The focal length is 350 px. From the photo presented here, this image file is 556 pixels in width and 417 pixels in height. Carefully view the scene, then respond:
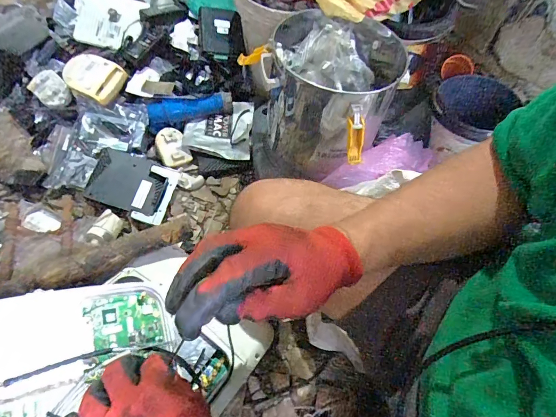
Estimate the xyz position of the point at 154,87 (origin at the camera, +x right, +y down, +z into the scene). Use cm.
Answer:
(-35.2, -34.5, 100.1)

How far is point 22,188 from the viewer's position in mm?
916

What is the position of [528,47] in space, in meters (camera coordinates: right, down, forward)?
(0.669, -0.430, 0.936)

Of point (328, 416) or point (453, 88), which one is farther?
point (453, 88)

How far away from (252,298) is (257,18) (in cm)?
81.5

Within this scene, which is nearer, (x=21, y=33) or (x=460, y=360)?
(x=460, y=360)

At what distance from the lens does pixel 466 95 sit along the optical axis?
3.314ft

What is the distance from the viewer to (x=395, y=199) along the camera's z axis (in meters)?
0.354

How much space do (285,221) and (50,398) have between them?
281mm

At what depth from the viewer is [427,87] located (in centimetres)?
104.5

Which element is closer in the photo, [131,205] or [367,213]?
[367,213]

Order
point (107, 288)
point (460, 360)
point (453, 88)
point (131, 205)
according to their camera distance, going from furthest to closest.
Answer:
point (453, 88)
point (131, 205)
point (107, 288)
point (460, 360)

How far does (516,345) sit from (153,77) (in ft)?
3.446

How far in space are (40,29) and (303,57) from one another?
85.5 cm

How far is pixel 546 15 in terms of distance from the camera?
0.898 meters

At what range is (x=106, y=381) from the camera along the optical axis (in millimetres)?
322

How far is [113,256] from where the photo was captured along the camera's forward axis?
45.7 centimetres

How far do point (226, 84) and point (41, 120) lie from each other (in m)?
0.543

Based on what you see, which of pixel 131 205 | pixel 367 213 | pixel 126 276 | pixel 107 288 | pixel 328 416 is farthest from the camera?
pixel 131 205

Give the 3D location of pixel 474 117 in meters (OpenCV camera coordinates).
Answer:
(0.586, -0.273, 1.044)

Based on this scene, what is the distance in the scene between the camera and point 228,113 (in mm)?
1042

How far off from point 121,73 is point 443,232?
37.52 inches

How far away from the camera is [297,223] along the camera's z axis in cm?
37.3
